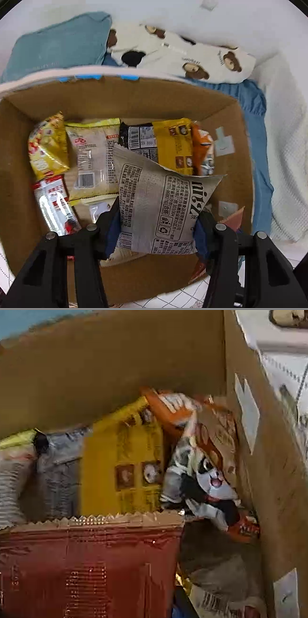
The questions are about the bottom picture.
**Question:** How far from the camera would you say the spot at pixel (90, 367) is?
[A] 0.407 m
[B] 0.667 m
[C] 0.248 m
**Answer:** [C] 0.248 m

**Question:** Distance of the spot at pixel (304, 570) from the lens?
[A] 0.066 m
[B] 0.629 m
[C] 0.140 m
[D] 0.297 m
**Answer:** [C] 0.140 m

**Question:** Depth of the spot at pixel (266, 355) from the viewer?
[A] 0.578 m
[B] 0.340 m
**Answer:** [B] 0.340 m

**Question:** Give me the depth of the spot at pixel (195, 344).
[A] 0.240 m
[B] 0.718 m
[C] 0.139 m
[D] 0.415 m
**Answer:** [A] 0.240 m

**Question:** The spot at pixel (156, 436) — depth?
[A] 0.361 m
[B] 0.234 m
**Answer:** [B] 0.234 m

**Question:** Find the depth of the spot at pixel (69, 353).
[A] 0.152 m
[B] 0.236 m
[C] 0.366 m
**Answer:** [B] 0.236 m

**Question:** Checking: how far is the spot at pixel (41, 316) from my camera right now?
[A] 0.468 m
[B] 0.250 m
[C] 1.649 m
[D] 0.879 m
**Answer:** [D] 0.879 m

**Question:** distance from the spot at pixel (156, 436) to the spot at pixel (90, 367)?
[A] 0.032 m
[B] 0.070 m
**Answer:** [B] 0.070 m

